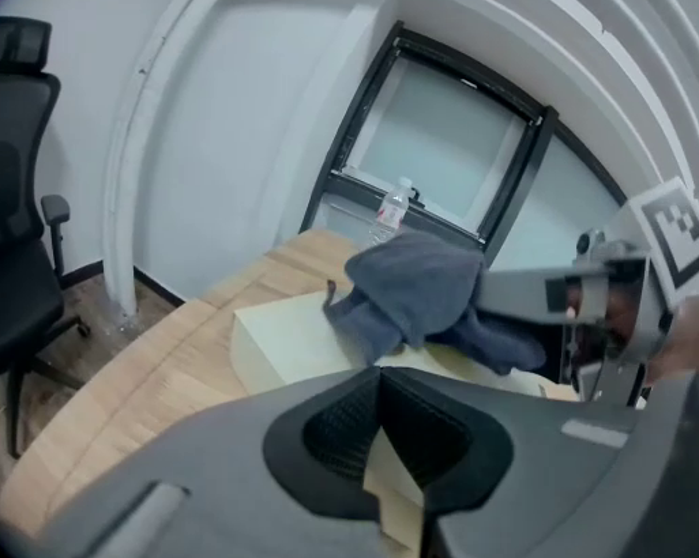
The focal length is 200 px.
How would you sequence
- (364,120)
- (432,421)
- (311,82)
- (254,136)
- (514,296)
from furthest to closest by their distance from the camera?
(364,120) > (254,136) > (311,82) > (514,296) > (432,421)

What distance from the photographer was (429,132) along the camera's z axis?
828 millimetres

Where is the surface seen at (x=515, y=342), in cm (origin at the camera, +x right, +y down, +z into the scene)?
(10.5, 4.3, 10.5)

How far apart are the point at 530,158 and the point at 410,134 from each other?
2.064ft

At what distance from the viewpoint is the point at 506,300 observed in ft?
0.350

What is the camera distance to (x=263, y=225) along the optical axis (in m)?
0.747

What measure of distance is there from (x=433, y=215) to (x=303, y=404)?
39.84 inches

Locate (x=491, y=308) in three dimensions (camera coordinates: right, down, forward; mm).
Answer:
(91, 20, 115)

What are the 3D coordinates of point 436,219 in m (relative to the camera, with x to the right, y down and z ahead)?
(0.420, -0.290, 0.918)

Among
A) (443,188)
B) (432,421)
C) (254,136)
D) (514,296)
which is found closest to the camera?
(432,421)

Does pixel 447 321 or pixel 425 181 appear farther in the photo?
pixel 425 181

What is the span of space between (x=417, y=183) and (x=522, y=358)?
1.015 m

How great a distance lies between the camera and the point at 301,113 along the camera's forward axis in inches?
22.94

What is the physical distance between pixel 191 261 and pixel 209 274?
123mm

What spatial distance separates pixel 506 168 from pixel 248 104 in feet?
4.083

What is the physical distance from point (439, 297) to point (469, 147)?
1.111 m

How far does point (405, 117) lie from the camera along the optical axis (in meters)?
0.821

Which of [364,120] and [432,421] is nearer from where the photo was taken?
[432,421]

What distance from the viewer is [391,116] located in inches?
32.61

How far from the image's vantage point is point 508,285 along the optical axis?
4.17 inches

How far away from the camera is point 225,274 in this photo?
0.874m

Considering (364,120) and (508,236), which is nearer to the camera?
(364,120)

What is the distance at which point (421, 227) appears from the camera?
946 millimetres
